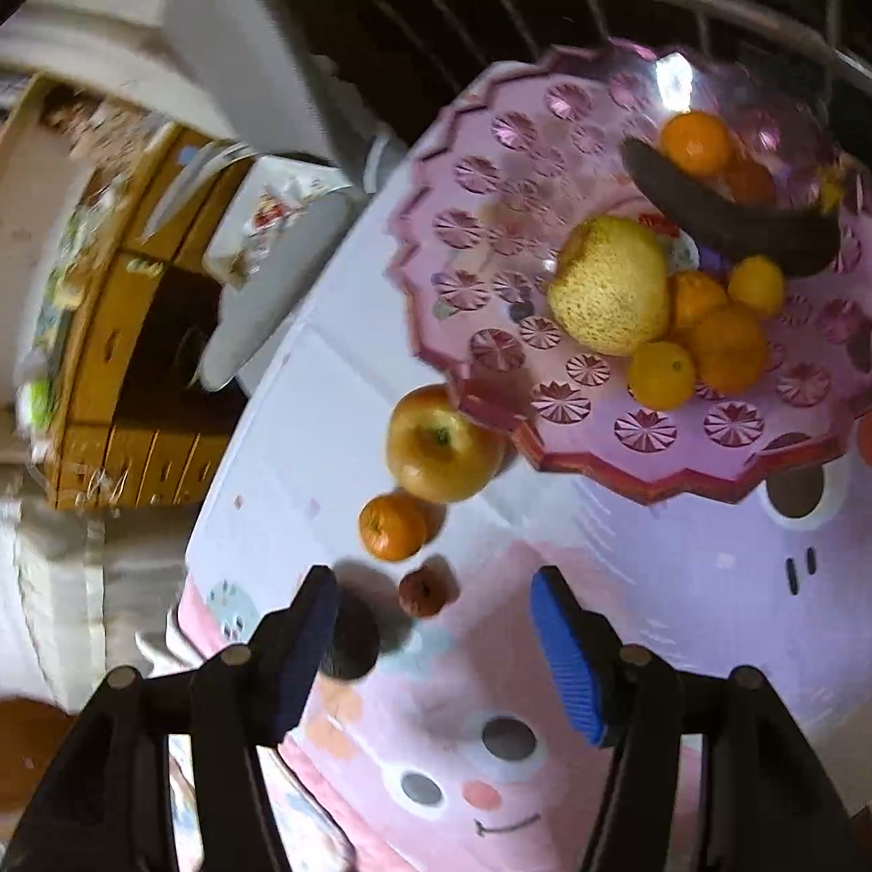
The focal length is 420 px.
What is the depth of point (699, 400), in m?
0.165
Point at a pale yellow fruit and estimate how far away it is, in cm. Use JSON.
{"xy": [607, 291], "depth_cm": 15.5}
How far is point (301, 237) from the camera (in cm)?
33.6
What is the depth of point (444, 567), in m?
0.270
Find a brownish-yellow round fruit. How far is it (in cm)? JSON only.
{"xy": [441, 456], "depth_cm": 21.3}
